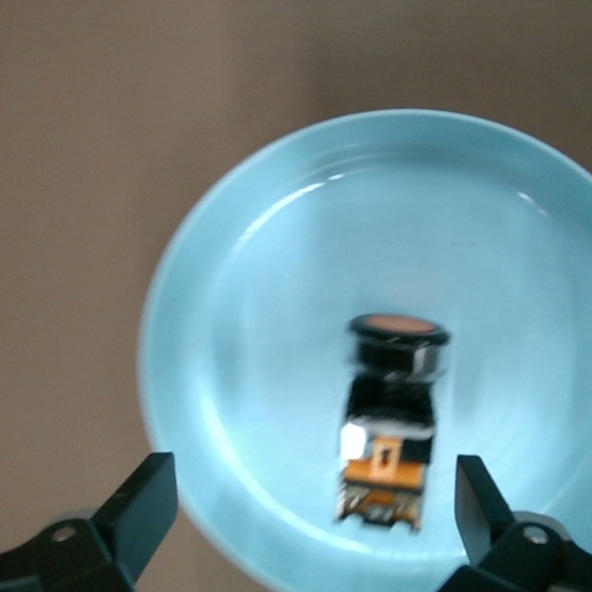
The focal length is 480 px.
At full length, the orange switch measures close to 0.071 meters.
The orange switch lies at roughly 0.155 meters from the camera.
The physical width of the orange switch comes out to 0.029 meters.
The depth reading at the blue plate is 0.162 meters.
